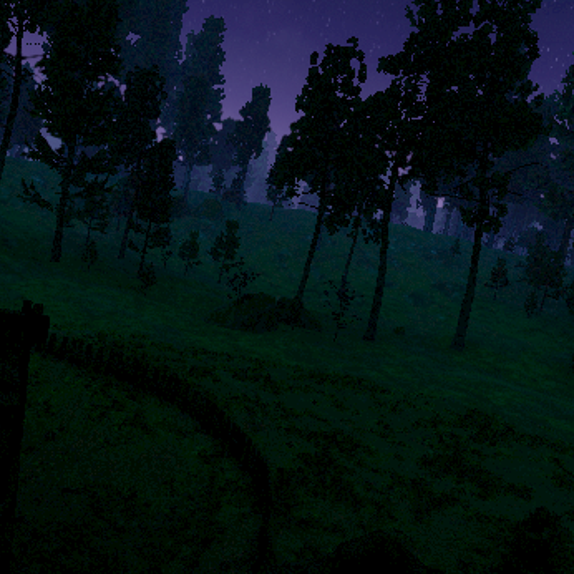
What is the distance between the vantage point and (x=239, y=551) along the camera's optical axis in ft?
52.1

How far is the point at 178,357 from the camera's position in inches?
1195

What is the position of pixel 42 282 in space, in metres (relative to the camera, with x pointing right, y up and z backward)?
(-23.34, 0.35, -49.30)

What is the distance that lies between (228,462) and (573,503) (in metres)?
16.2

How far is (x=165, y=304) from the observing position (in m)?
55.4

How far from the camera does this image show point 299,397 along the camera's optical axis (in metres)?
32.2

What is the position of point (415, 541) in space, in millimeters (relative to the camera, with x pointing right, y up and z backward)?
(4371, -8744, -18434)

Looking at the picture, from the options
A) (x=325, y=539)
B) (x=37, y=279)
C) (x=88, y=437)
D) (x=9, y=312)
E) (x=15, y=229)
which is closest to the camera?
(x=9, y=312)

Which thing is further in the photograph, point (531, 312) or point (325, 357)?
point (531, 312)

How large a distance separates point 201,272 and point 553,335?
153ft

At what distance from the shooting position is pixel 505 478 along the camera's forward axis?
26.8m

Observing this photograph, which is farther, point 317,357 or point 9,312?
point 317,357

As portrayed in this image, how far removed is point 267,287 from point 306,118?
2561 cm

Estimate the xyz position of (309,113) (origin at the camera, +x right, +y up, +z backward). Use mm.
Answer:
(2264, 18157, -56081)

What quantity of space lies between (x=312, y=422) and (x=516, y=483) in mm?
10234

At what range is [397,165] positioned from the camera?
174ft

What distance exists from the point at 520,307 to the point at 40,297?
64.3 metres

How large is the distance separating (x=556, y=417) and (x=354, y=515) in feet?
83.4

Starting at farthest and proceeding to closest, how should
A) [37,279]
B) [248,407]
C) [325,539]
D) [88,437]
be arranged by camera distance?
[37,279] > [248,407] > [88,437] > [325,539]

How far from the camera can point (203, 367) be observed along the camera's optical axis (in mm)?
29446

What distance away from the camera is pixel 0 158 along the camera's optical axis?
2422 inches

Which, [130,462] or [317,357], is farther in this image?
[317,357]

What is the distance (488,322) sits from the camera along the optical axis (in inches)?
2797
